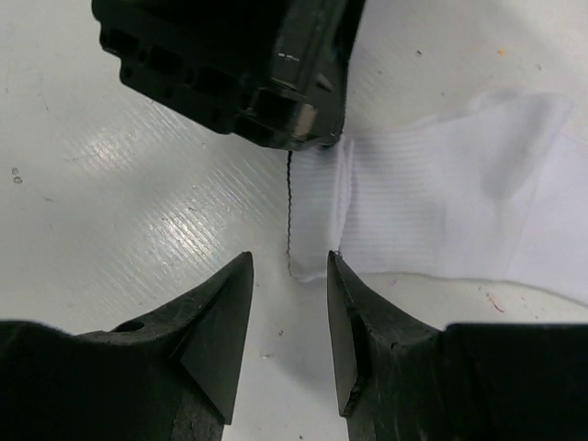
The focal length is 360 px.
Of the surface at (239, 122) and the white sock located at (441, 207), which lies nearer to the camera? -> The surface at (239, 122)
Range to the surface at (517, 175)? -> 19.1 centimetres
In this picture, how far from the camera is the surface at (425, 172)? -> 19.1 centimetres
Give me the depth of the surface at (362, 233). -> 19.1 centimetres
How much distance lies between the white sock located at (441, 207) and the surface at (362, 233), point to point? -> 4.4 centimetres
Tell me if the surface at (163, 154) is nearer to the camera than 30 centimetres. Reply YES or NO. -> YES
